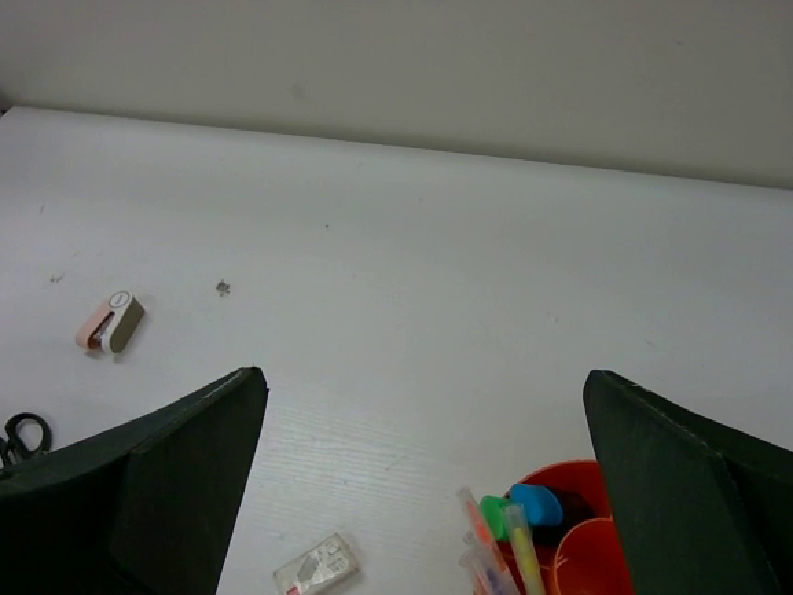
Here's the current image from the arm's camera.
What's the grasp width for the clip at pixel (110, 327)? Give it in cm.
Around 4.2 cm across.
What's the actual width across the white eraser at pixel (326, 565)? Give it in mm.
It's about 30 mm across.
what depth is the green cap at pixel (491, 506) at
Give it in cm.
31.9 cm, roughly.
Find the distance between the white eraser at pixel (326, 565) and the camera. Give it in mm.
Roughly 395 mm.
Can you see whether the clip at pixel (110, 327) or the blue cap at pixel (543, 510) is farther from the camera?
The clip.
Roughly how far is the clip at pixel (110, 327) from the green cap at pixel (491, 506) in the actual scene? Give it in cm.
Straight line: 41.1 cm.
